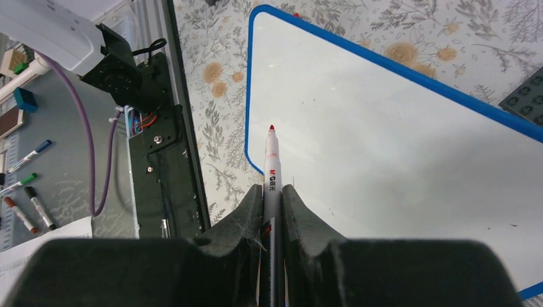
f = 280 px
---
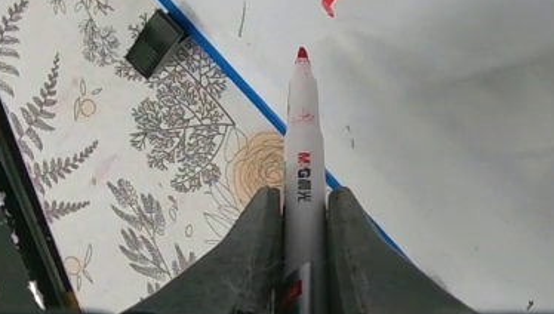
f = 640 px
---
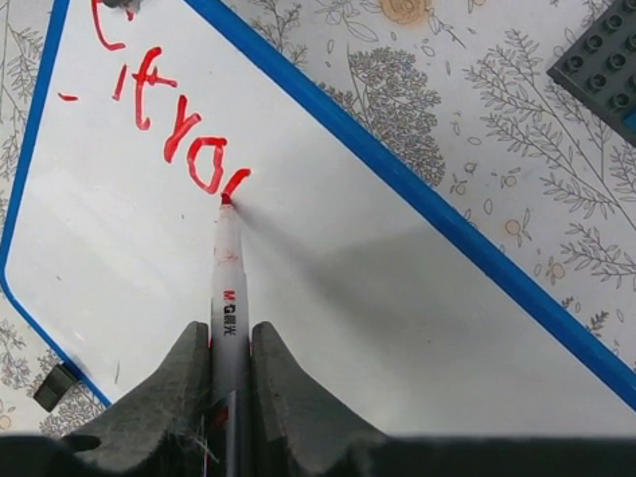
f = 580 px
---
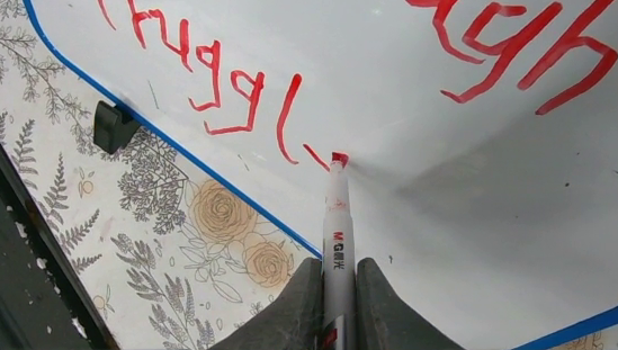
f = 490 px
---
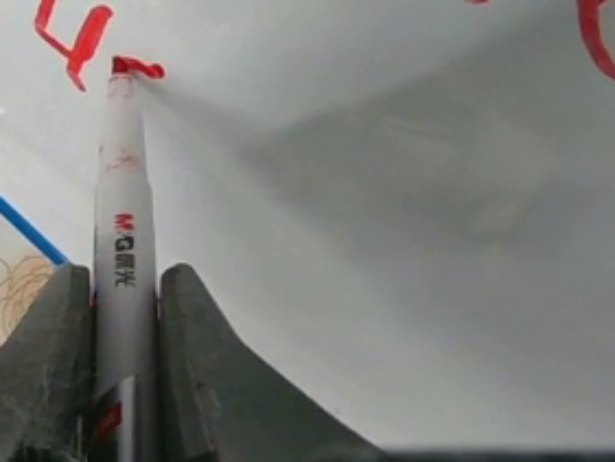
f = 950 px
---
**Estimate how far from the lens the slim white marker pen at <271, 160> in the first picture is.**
It's about 6.2 inches away.

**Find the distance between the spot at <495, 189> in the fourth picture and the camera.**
Maybe 5.9 inches.

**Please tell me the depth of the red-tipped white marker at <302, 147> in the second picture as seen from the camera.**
I'd estimate 6.0 inches.

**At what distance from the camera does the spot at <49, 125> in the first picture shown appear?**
The spot at <49, 125> in the first picture shown sits about 24.8 inches away.

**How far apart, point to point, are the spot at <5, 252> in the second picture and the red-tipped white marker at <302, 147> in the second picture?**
Looks like 8.1 inches.

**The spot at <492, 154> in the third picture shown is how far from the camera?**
13.8 inches or so.

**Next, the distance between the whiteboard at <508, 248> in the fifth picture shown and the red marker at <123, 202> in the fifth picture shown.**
Roughly 2.5 inches.

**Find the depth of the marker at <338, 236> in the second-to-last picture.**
I'd say 5.9 inches.

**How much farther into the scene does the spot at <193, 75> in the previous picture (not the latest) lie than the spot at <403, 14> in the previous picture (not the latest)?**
Around 3.3 inches deeper.

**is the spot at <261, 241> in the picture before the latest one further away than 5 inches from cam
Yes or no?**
Yes

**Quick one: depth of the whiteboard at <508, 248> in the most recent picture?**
Around 6.5 inches.

